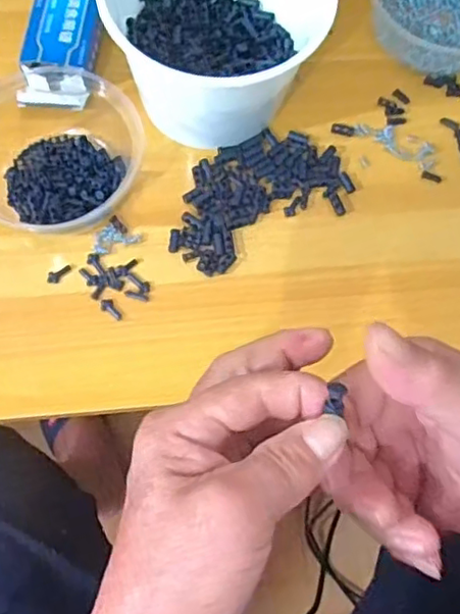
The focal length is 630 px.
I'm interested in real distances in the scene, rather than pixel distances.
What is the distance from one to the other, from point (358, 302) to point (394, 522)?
250mm

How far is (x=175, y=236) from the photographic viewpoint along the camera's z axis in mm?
496

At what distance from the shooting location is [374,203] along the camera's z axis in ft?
1.689

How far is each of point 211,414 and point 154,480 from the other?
33mm

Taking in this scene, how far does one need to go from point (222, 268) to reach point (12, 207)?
17.3 centimetres

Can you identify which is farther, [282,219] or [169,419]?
[282,219]

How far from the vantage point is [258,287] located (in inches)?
19.37

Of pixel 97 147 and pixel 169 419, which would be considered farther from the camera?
pixel 97 147

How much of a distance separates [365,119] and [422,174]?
2.66 inches

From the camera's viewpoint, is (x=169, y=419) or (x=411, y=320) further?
(x=411, y=320)

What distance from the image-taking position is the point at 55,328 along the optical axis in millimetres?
471

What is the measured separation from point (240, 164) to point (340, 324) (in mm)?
155

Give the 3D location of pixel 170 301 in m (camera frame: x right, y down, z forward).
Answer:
(-0.046, -0.004, 0.484)

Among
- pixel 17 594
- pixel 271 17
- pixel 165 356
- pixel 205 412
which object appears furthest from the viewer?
pixel 271 17

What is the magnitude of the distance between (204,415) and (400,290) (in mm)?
294

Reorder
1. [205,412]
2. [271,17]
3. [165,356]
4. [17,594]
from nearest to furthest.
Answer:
[205,412] < [17,594] < [165,356] < [271,17]

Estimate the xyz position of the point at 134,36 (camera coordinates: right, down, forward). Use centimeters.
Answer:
(-7.4, -21.0, 48.6)

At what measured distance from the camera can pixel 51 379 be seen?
17.98 inches

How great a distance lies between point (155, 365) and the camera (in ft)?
1.542

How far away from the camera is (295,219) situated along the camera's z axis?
1.670 feet

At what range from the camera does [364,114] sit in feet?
1.779

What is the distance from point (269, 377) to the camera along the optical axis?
0.815 feet

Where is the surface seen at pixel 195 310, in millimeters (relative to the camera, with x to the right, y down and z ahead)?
(-27, 3, 484)
